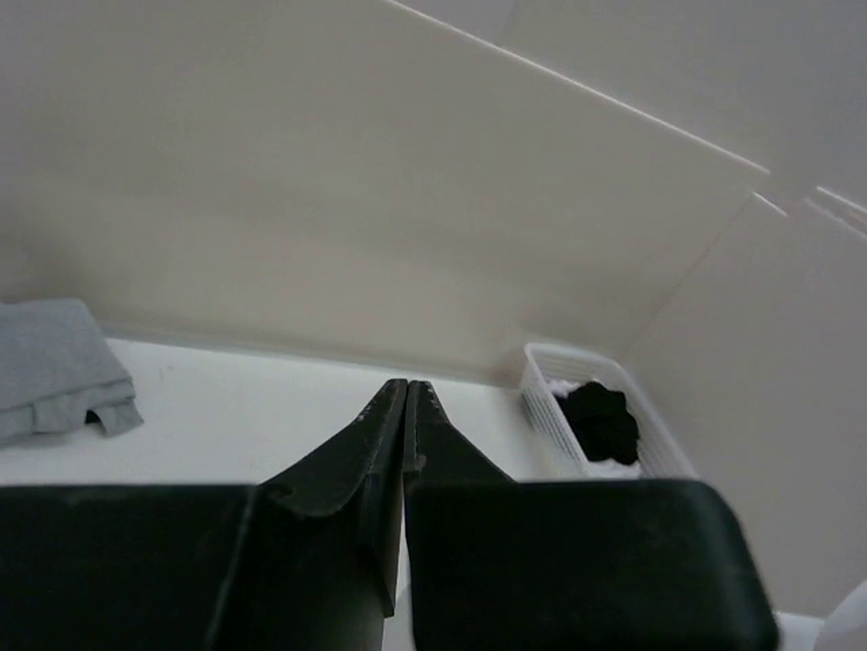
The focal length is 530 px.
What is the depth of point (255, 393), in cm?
79.3
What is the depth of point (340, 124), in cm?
67.0
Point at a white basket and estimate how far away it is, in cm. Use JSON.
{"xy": [549, 362], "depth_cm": 103.8}
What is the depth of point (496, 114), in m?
0.70
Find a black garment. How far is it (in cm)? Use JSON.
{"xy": [603, 426], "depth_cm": 97.2}
